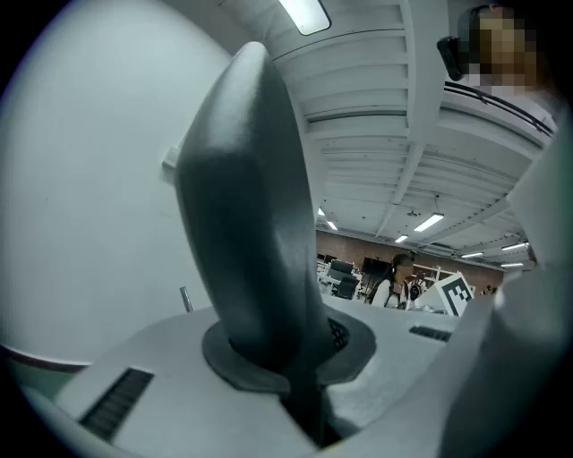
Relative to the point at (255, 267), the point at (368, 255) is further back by 5.59 meters.
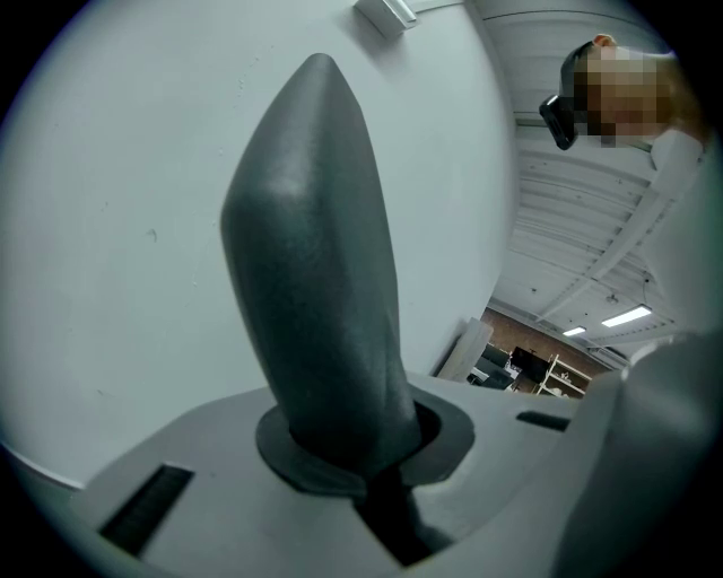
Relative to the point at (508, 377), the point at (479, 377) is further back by 0.39 meters.
